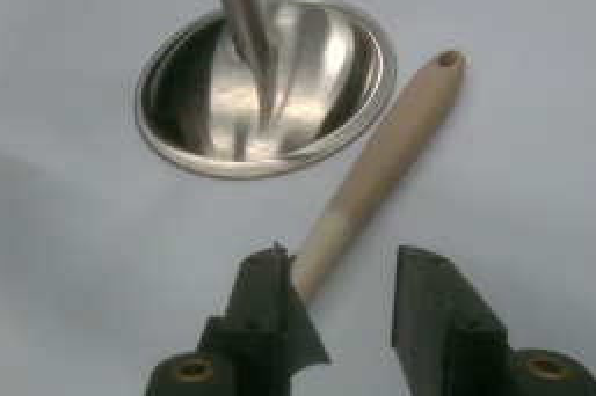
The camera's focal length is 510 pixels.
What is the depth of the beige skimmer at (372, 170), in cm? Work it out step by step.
Actual span ~ 2.0 cm
Edge pixels: (358, 159), (393, 185)
Span in pixels = sqrt((393 - 358)**2 + (185 - 159)**2) = 44 px
Depth = focal length * actual span / span in pixels = 510 * 2.0 / 44 = 23.2 cm
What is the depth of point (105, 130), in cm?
28.4
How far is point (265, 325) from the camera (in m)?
0.077
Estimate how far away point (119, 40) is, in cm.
32.5
